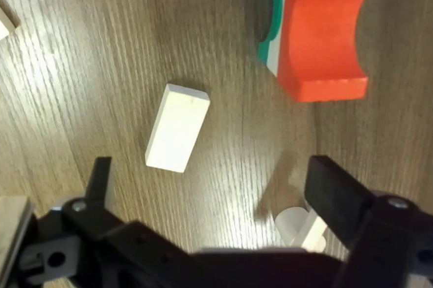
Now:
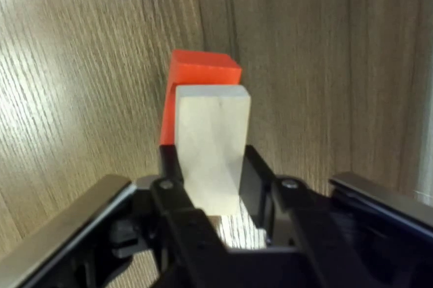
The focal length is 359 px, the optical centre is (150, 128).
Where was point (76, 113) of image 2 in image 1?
[151, 10]
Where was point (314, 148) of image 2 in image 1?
[418, 76]
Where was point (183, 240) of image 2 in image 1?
on the gripper
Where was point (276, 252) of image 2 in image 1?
on the gripper
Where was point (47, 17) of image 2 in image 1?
out of view
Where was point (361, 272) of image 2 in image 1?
on the gripper
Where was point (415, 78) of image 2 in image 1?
out of view
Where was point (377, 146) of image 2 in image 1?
out of view
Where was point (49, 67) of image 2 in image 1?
out of view
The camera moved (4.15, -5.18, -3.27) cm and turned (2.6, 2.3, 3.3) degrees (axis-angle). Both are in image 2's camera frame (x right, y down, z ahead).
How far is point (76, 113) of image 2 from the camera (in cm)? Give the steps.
Same point in image 1: (151, 10)
Lens distortion: small
With the camera's turn undone = (151, 10) rotated by (-2.6, -2.3, -3.3) degrees = (130, 28)
Shift in y = 28 - 113 = -85 px
Pixels from centre = 28 - 128 = -100 px
Depth = (focal length * move down - pixels from centre * move ahead) / shift = (359 * (-5.18) - (-100) * (-3.27)) / (-85) = (-1859.62 - 327) / (-85) = -2186.62 / (-85) = 25.7 cm
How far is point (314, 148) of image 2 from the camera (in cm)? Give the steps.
Same point in image 1: (418, 76)
Lens distortion: small
With the camera's turn undone = (418, 76) rotated by (-2.6, -2.3, -3.3) degrees = (392, 79)
Shift in x = 392 - 314 = 78 px
Pixels from centre = 392 - 150 = 242 px
Depth = (focal length * move right - pixels from centre * move ahead) / shift = (359 * 4.15 - 242 * (-3.27)) / 78 = (1489.85 - (-791.34)) / 78 = 2281.19 / 78 = 29.2 cm
